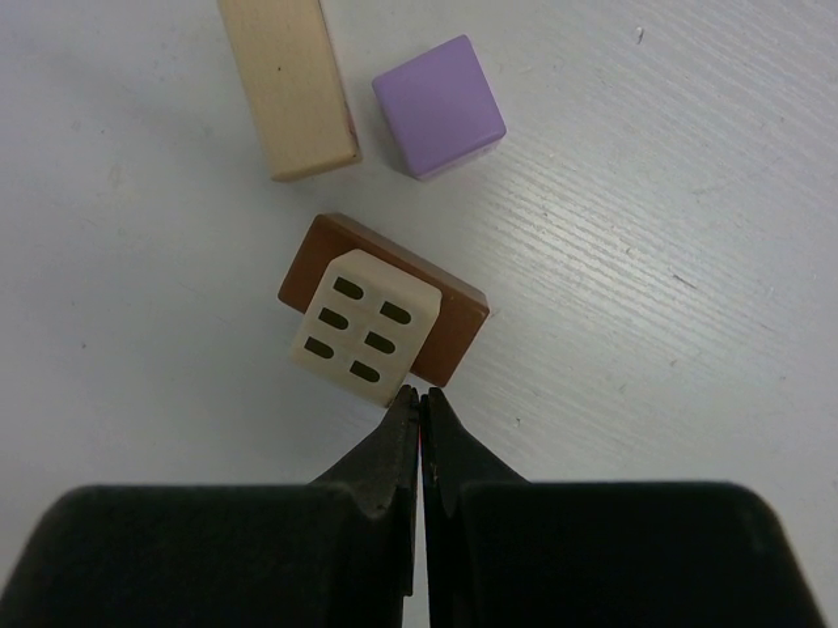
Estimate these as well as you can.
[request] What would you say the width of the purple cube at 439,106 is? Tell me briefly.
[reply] Around 30 mm across.
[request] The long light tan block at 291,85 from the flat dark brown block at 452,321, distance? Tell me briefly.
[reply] Straight line: 88 mm.
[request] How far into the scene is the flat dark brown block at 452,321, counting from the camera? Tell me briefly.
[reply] Approximately 155 mm.
